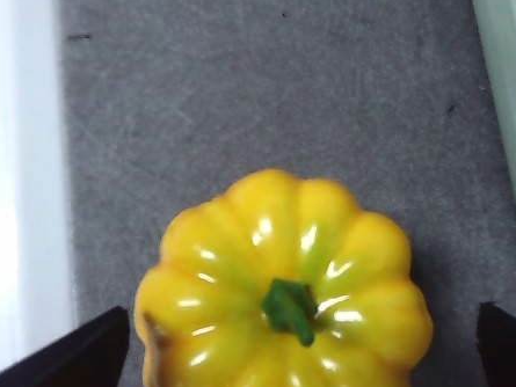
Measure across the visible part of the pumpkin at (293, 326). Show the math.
True span ≈ 6.6 cm
Edge pixels: (145, 276), (414, 368)
Span in pixels = √((414 − 145)² + (368 − 276)²) = 284 px
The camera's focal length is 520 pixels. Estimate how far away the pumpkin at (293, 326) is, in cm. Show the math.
Depth = focal length × true span ÷ span in pixels = 520 × 6.6 ÷ 284 = 12.1 cm
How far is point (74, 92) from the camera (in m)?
0.195
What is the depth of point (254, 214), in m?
0.124
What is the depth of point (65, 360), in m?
0.095
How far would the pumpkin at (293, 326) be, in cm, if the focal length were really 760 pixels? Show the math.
Depth = focal length × true span ÷ span in pixels = 760 × 6.6 ÷ 284 = 17.7 cm
